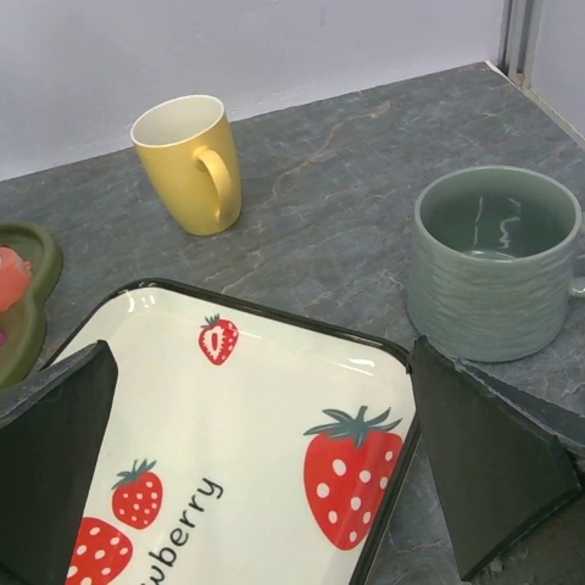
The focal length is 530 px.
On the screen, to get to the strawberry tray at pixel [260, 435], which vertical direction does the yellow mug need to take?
down

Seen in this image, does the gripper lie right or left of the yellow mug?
right

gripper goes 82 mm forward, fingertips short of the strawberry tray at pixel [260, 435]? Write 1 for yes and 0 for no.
0

